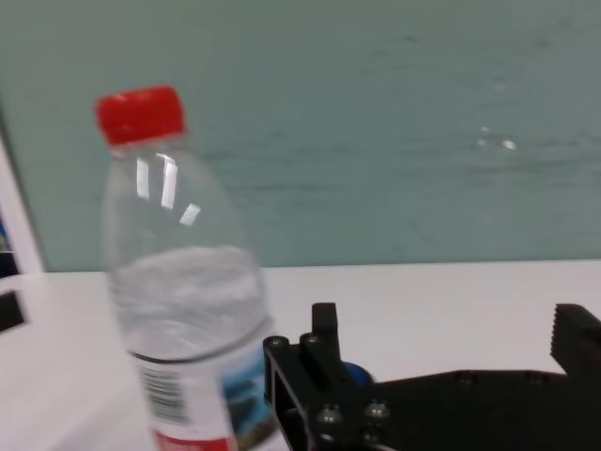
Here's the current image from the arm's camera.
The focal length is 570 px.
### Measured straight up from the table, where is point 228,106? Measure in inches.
8.1

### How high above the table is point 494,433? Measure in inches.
6.5

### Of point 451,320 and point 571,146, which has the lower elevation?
point 451,320

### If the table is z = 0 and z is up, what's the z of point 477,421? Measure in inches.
6.5

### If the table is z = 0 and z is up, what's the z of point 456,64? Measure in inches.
8.5

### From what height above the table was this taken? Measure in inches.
9.2

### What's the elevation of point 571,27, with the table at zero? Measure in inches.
9.2

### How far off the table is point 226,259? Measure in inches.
6.6

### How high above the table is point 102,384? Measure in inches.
0.0

